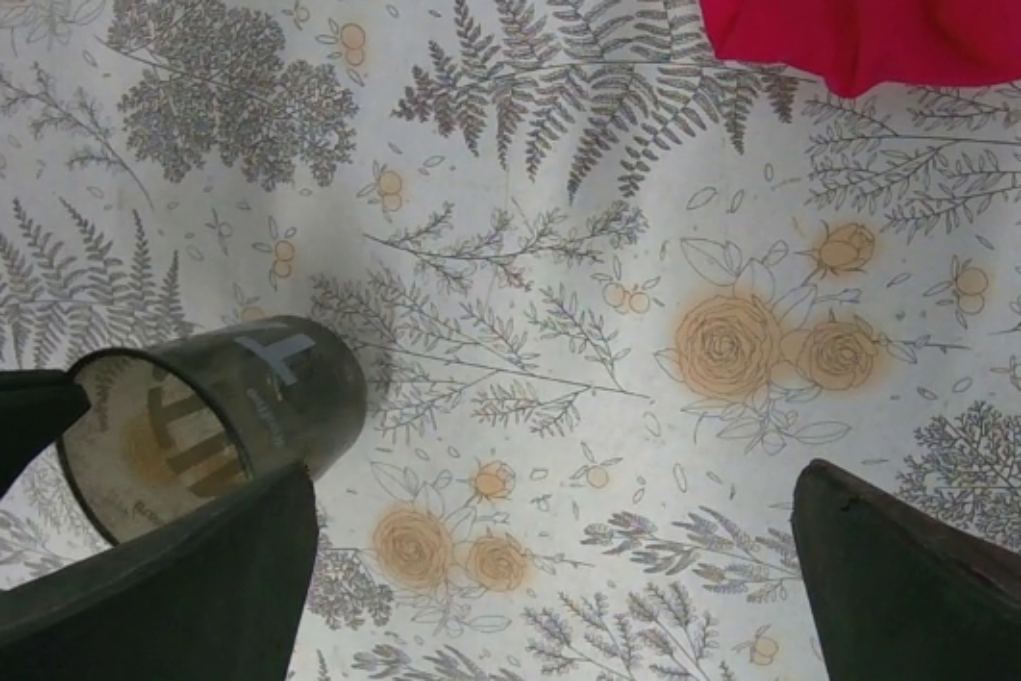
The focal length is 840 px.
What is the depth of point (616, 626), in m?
0.364
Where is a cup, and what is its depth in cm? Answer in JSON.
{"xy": [224, 404], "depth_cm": 27.7}
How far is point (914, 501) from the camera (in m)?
0.315
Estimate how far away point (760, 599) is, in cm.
34.2
